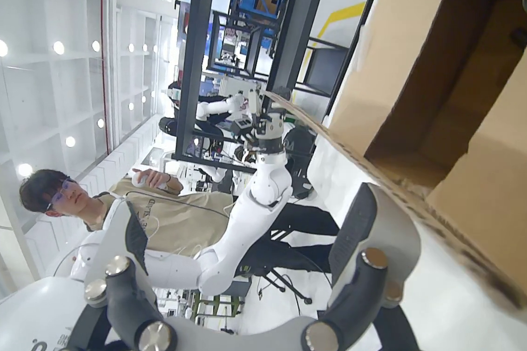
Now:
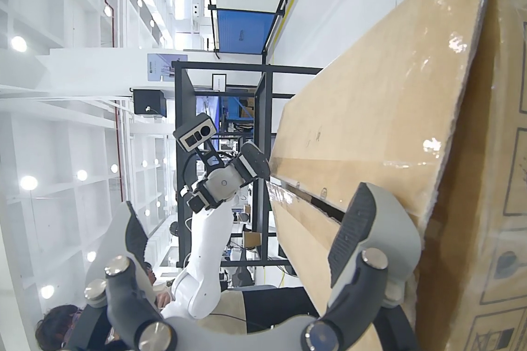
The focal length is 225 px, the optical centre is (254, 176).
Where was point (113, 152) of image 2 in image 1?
[96, 26]
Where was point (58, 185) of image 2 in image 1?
[32, 55]
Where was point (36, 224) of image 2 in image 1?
[9, 95]
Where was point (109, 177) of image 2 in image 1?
[90, 56]
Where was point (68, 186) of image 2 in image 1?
[43, 58]
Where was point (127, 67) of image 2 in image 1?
out of view
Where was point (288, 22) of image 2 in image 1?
out of view
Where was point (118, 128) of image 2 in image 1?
out of view
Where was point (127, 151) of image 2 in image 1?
[111, 29]
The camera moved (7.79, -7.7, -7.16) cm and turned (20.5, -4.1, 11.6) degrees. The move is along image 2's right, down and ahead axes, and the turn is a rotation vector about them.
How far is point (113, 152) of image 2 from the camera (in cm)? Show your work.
Same point in image 1: (96, 26)
Lens distortion: too large to triangulate
Depth ~ 461.2 cm
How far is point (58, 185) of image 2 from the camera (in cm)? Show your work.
Same point in image 1: (32, 55)
Lens distortion: too large to triangulate
Depth ~ 329.2 cm
